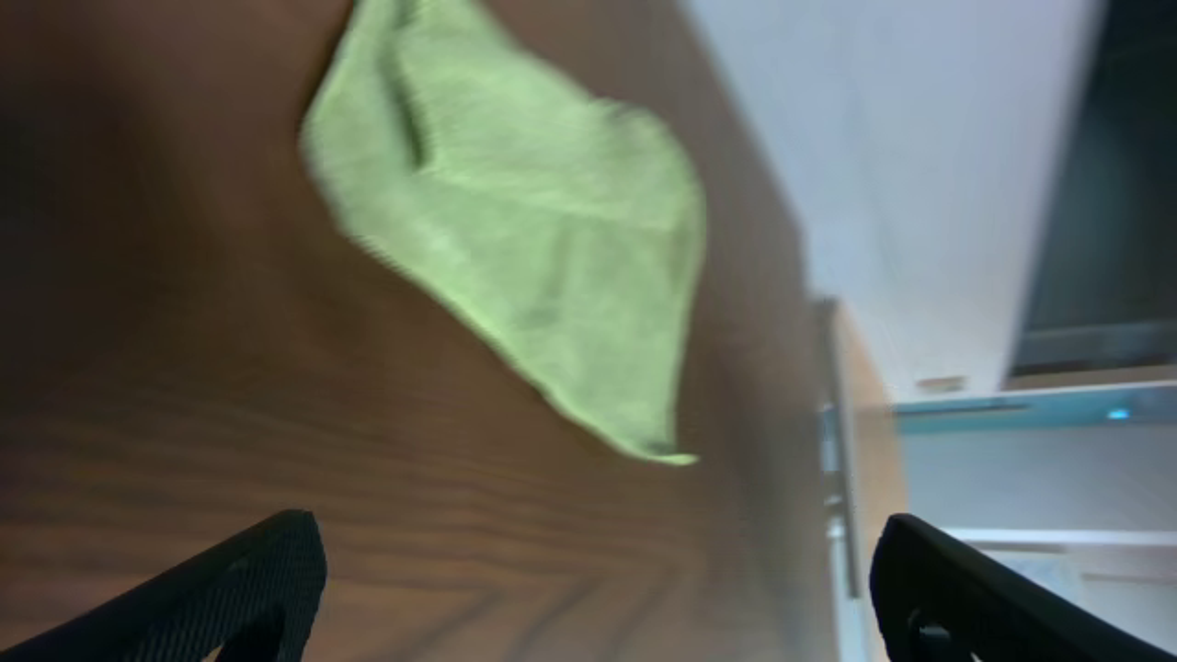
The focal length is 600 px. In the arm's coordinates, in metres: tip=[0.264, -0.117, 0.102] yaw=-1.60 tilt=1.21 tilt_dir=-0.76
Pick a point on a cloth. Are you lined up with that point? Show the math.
Cloth: at (508, 184)
Where the gripper would land if lowered straight down: (186, 529)
Error right in the picture: about 0.101 m
Error up in the picture: about 0.150 m
Picture right, in the arm's axes = (cos(yaw), sin(yaw)) = (cos(-1.60), sin(-1.60)) = (-0.029, -1.000)
Picture up, in the arm's axes = (-sin(yaw), cos(yaw)) = (1.000, -0.029)
Move = error right * picture right + error up * picture up = 0.101 * (-0.029, -1.000) + 0.150 * (1.000, -0.029) = (0.147, -0.105) m
Goal = tip + move = (0.264, -0.117) + (0.147, -0.105) = (0.411, -0.222) m
Distance to move = sqrt(0.147^2 + (-0.105)^2) = 0.181 m
Lined up (within 0.02 m)? 0.181 >= 0.02, so no
